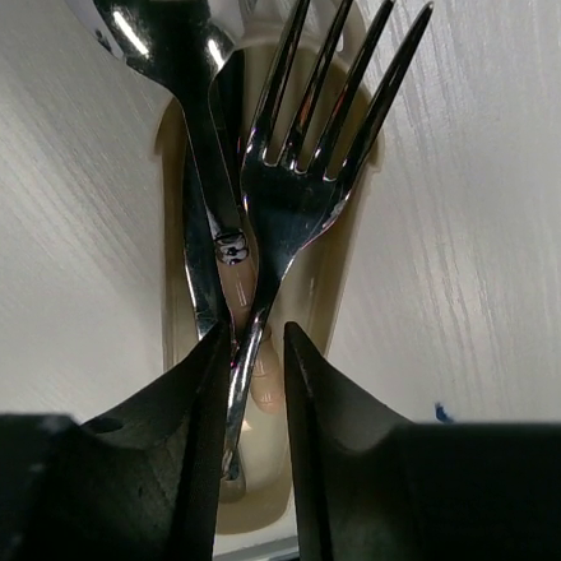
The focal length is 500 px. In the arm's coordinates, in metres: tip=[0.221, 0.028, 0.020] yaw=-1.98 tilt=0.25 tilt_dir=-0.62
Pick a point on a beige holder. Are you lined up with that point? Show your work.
Beige holder: at (307, 301)
Spot straight below the gripper: (253, 335)
Error right in the image ~ 0.017 m
Error up in the image ~ 0.003 m
Image right, in the arm's axes = (cos(yaw), sin(yaw)) = (cos(-1.98), sin(-1.98)) = (-0.398, -0.917)
Image up, in the arm's axes = (-sin(yaw), cos(yaw)) = (0.917, -0.398)
Move = error right * image right + error up * image up = 0.017 * (-0.398, -0.917) + 0.003 * (0.917, -0.398) = (-0.004, -0.017) m
New position = tip + move = (0.221, 0.028) + (-0.004, -0.017) = (0.217, 0.011) m
Distance to move = sqrt((-0.004)**2 + (-0.017)**2) = 0.017 m
Lined up (within 0.02 m)? 0.017 < 0.02, so yes
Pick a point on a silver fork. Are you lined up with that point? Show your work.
Silver fork: at (293, 204)
Spot straight below the gripper: (253, 335)
Error right in the image ~ 0.010 m
Error up in the image ~ 0.045 m
Image right, in the arm's axes = (cos(yaw), sin(yaw)) = (cos(-1.98), sin(-1.98)) = (-0.398, -0.917)
Image up, in the arm's axes = (-sin(yaw), cos(yaw)) = (0.917, -0.398)
Move = error right * image right + error up * image up = 0.010 * (-0.398, -0.917) + 0.045 * (0.917, -0.398) = (0.037, -0.027) m
New position = tip + move = (0.221, 0.028) + (0.037, -0.027) = (0.258, 0.001) m
Distance to move = sqrt(0.037**2 + (-0.027)**2) = 0.046 m
Lined up (within 0.02 m)? 0.046 >= 0.02, so no
